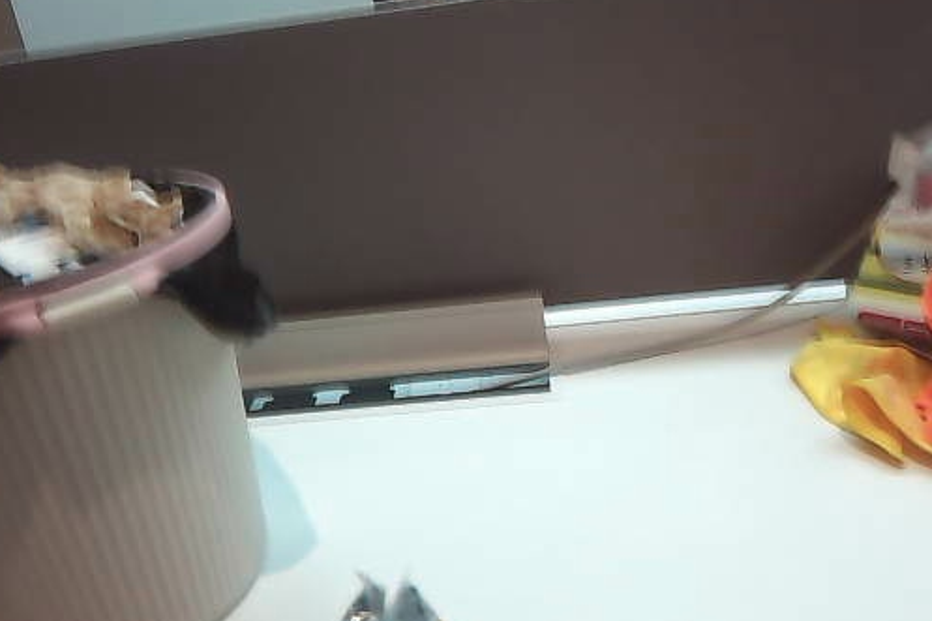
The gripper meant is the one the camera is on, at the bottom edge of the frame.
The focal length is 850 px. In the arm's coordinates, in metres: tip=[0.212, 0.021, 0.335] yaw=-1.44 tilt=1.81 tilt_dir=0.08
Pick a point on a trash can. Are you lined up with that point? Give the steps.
Trash can: at (75, 475)
Where the gripper would land if lowered straight down: below the image
Gap right in the image ≈ -0.242 m
Gap up in the image ≈ 0.334 m
Image right, in the arm's axes = (cos(yaw), sin(yaw)) = (cos(-1.44), sin(-1.44)) = (0.130, -0.991)
Image up, in the arm's axes = (-sin(yaw), cos(yaw)) = (0.991, 0.130)
Move = gap right * image right + gap up * image up = -0.242 * (0.130, -0.991) + 0.334 * (0.991, 0.130) = (0.300, 0.283) m
Goal = tip + move = (0.212, 0.021) + (0.300, 0.283) = (0.512, 0.304) m
Distance to move = sqrt(0.300^2 + 0.283^2) = 0.412 m
Lined up (within 0.02 m)? 0.412 >= 0.02, so no
